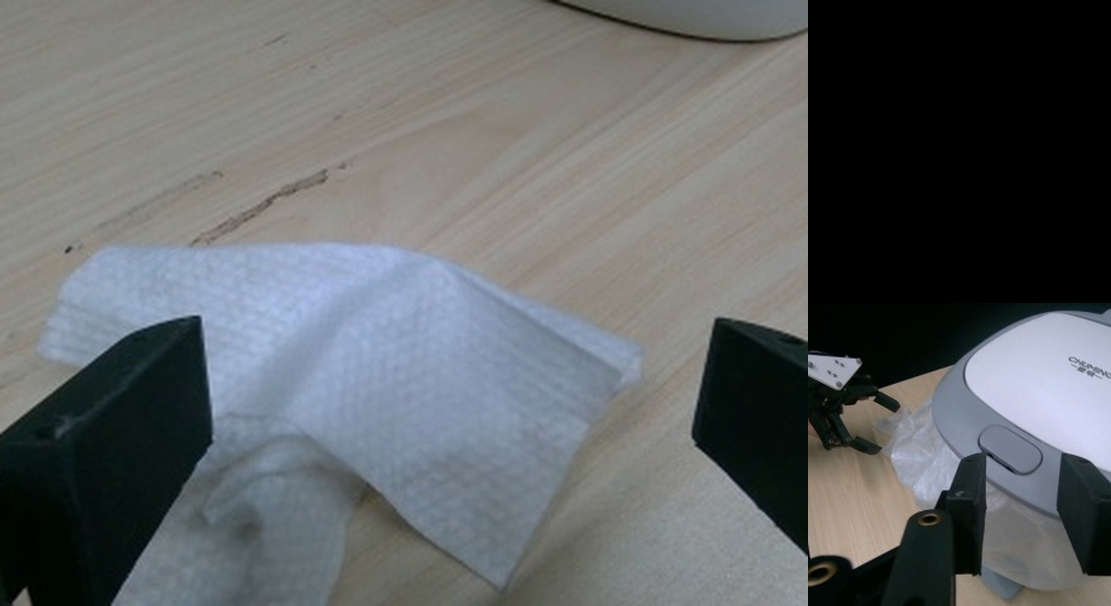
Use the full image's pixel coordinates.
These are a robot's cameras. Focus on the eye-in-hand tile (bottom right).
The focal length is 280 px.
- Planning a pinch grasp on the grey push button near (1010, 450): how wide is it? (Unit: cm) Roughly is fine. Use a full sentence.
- The span of the grey push button near (1010, 450) from edge to edge is 2 centimeters.
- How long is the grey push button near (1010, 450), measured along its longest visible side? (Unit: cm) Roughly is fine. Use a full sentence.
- Based on the photo, the length of the grey push button near (1010, 450) is estimated at 4 centimeters.
